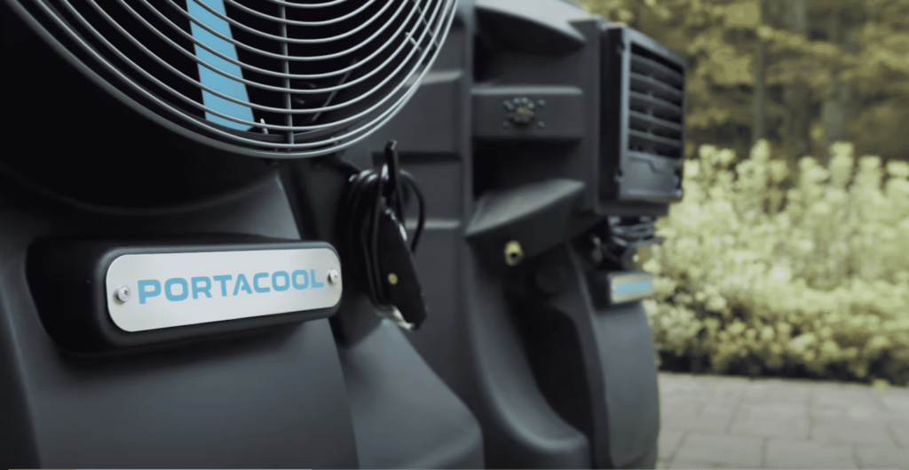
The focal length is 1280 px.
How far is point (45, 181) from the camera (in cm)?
126.7
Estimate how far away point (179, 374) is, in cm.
130.9
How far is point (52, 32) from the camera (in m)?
1.164
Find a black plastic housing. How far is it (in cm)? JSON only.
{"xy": [86, 292], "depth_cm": 122.2}
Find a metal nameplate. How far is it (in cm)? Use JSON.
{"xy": [218, 286], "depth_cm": 130.1}
